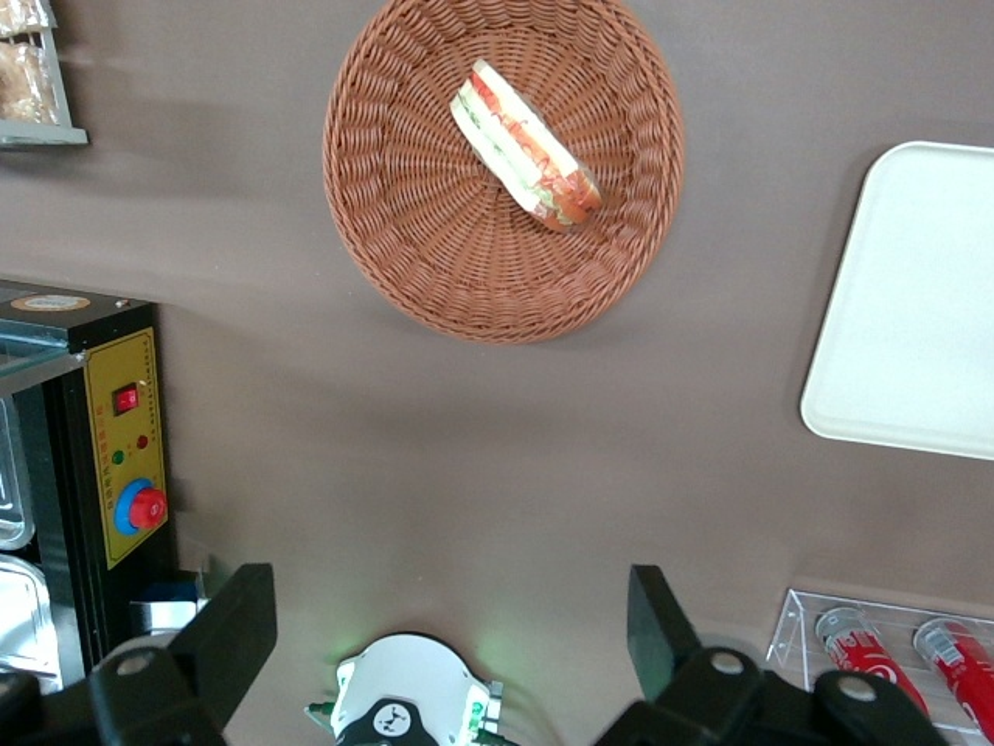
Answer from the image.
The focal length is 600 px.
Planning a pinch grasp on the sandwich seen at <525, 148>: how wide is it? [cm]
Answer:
My estimate is 4.8 cm.
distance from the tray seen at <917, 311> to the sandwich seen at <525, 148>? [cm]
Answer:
38.4 cm or so.
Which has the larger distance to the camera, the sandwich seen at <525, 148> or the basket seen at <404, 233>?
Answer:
The basket is the more distant one.
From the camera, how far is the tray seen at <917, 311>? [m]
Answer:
0.534 m, roughly.
